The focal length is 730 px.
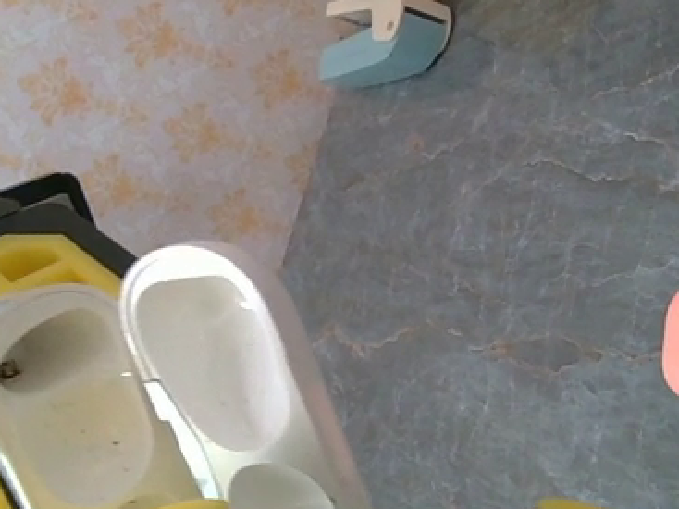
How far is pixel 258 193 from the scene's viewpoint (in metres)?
0.73

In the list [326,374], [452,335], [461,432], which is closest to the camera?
[461,432]

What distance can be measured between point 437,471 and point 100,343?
1.016 feet

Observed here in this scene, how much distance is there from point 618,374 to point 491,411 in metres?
0.09

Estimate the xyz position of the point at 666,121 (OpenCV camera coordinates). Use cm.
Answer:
(14.1, -5.7, 30.4)

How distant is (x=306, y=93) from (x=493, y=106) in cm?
32.8

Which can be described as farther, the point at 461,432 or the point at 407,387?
the point at 407,387

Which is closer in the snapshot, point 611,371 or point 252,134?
point 611,371

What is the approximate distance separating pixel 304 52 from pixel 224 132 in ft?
0.36

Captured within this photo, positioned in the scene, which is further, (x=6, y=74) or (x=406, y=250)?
(x=6, y=74)

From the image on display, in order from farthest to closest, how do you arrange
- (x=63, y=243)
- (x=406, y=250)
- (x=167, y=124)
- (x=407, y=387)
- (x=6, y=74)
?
(x=167, y=124), (x=6, y=74), (x=406, y=250), (x=407, y=387), (x=63, y=243)

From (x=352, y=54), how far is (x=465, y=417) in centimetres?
28.9

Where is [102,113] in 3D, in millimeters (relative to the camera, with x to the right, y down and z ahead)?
(-211, -126, 658)

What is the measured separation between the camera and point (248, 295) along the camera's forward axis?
3.90 inches

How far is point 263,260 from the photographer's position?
75.5 cm

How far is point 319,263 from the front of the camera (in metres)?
0.60

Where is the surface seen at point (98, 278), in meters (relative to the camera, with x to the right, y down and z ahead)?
(-0.047, 0.005, 0.144)

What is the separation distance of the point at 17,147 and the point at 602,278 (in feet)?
1.71

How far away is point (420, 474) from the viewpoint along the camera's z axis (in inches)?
16.20

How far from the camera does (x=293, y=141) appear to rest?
28.75 inches

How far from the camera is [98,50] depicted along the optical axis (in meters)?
0.64

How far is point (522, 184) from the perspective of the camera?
383mm

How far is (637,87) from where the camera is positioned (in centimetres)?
32.4
